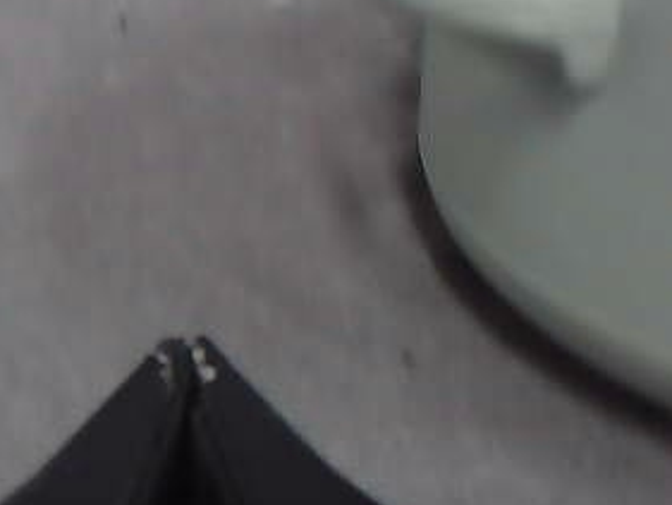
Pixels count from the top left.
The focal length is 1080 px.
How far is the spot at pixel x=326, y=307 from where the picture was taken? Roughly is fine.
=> Approximately 33 centimeters
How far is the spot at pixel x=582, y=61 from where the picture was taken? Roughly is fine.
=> Approximately 24 centimeters
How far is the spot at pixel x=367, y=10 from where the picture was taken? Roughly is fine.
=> Approximately 50 centimeters
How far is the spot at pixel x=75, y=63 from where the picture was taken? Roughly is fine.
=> Approximately 47 centimeters
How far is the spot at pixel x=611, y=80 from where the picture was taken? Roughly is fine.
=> Approximately 24 centimeters
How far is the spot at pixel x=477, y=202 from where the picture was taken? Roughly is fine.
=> Approximately 30 centimeters
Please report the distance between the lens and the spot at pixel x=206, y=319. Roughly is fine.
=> Approximately 33 centimeters
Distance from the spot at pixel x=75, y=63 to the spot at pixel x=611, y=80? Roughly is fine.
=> Approximately 29 centimeters
